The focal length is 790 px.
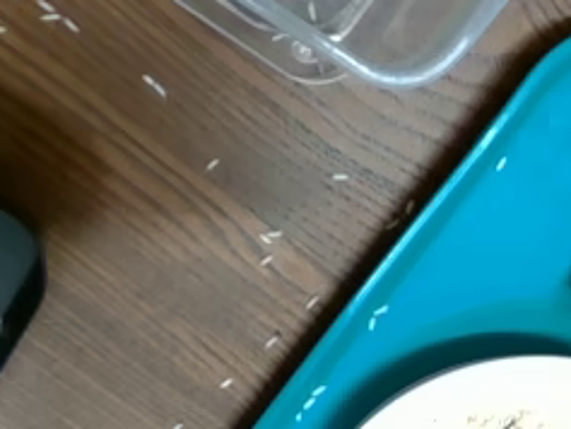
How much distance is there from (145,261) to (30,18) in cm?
10.4

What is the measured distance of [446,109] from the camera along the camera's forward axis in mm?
317

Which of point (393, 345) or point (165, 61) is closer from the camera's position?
point (165, 61)

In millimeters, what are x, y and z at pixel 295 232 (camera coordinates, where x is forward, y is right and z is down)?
(320, 3, 8)

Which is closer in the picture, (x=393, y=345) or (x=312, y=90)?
(x=312, y=90)

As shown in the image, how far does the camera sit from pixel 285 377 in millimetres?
333

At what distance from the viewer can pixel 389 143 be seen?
317 mm

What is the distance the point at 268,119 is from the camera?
1.013 ft

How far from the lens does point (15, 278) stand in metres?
0.306

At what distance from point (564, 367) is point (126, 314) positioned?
0.588 feet

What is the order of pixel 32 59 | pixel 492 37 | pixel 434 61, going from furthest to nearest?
pixel 492 37 > pixel 32 59 > pixel 434 61

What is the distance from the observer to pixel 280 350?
330 mm

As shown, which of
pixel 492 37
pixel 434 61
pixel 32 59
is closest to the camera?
pixel 434 61

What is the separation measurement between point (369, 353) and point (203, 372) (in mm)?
70

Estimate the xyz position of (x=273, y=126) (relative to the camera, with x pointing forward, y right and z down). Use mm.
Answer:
(310, -5, -34)

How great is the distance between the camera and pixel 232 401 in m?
0.333

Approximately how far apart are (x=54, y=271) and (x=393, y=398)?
148mm

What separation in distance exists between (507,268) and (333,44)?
0.163 meters

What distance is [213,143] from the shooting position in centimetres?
30.8

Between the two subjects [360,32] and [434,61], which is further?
[360,32]

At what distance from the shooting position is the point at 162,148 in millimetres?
306

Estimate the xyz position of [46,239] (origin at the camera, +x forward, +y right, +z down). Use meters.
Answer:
(0.308, -0.096, 0.010)

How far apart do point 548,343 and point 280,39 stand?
6.65 inches
